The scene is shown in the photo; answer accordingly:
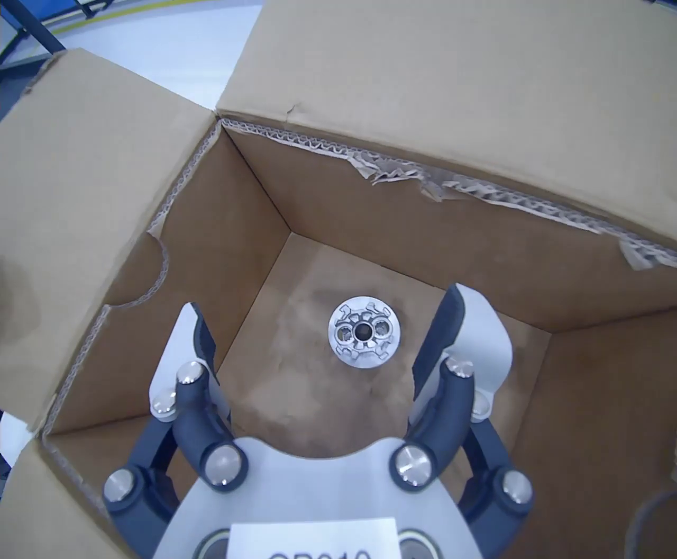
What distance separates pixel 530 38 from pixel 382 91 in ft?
0.26

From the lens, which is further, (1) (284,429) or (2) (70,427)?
(1) (284,429)

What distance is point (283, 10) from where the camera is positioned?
0.516ft

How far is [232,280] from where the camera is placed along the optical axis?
24.0 cm

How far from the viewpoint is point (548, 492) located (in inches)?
6.46

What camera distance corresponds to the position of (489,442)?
0.248 ft

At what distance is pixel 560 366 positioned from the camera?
0.20 metres

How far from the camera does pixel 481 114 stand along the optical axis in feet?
0.39

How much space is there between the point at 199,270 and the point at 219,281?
29 mm

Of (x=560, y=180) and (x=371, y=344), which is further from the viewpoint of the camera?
(x=371, y=344)

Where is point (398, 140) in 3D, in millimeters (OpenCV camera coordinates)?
(34, -73, 128)

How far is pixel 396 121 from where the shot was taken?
0.13m

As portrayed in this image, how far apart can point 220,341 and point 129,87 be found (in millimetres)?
218

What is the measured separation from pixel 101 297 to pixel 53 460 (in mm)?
94

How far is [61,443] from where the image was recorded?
0.14 meters

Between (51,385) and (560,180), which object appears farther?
(51,385)

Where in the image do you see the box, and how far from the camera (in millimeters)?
(423, 244), 189 millimeters

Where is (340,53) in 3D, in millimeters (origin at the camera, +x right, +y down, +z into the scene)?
(5, -135, 142)
